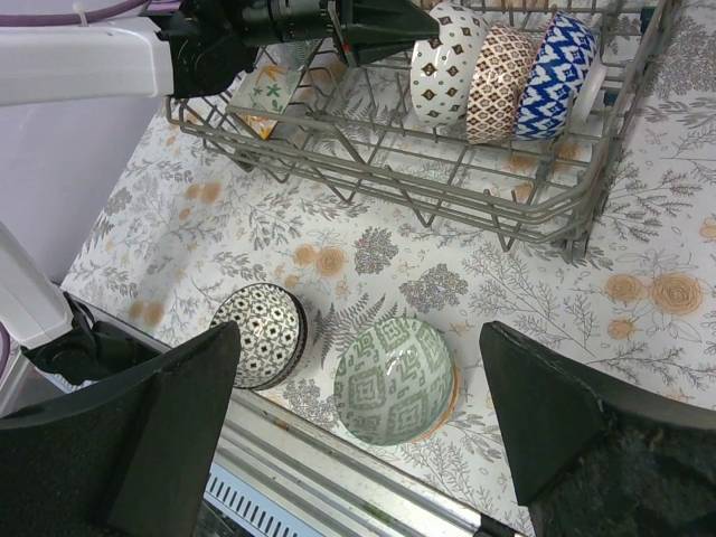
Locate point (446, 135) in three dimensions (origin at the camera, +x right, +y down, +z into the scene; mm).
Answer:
(104, -169, 536)

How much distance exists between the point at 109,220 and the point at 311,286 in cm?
45.4

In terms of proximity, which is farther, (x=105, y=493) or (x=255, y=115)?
(x=255, y=115)

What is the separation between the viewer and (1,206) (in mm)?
705

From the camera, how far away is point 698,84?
439mm

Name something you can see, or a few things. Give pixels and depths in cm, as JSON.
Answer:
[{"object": "black bowl", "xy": [260, 333], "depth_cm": 46.7}, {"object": "green bowl", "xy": [394, 380], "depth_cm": 43.5}]

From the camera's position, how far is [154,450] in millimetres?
89

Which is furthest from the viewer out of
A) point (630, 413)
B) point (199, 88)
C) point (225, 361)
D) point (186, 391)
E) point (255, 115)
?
point (255, 115)

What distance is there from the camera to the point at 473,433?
0.41 meters

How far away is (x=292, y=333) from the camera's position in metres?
0.45

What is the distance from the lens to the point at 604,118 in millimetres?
460

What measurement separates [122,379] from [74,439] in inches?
1.22

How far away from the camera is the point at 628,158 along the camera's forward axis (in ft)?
1.45

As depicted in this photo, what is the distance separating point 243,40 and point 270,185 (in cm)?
23.5

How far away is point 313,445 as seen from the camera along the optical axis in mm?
472

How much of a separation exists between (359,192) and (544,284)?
0.25 meters

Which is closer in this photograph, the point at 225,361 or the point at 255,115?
the point at 225,361

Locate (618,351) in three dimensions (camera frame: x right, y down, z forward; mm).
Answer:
(229, 70, 388)
